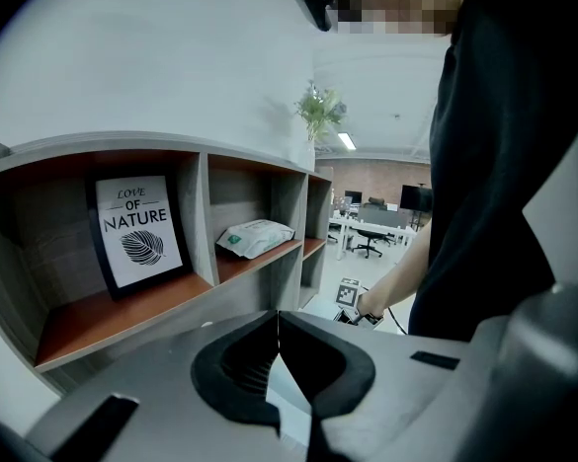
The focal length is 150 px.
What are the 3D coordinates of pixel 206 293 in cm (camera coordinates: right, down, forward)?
(-13.1, 10.0, 20.7)

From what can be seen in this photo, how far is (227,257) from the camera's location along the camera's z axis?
33.0cm

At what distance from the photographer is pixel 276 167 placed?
327 millimetres

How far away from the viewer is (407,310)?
151.4cm

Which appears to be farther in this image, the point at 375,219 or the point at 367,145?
the point at 367,145

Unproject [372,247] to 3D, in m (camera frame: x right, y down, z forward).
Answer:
(1.949, 0.360, 3.224)

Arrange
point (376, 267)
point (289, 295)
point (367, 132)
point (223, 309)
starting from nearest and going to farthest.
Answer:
point (223, 309)
point (289, 295)
point (376, 267)
point (367, 132)

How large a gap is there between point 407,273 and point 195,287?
1.549 feet

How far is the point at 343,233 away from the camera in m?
2.86

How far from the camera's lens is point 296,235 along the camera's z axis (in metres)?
0.48

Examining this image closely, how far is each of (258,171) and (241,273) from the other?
0.28 metres

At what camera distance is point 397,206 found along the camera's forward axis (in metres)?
4.02

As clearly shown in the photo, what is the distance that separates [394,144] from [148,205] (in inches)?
205.95

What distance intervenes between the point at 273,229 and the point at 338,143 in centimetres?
469.6

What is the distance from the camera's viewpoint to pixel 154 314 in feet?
0.46

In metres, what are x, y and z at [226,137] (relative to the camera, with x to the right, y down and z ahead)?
(-0.149, -0.233, 0.319)

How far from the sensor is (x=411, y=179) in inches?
150.79

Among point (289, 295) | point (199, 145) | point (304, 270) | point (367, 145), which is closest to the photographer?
point (199, 145)

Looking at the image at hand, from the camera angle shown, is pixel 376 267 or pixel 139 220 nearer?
pixel 139 220

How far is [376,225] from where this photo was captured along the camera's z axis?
2356mm

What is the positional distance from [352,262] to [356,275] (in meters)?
0.49

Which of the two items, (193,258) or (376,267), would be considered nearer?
(193,258)

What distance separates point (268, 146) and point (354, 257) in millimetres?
3049
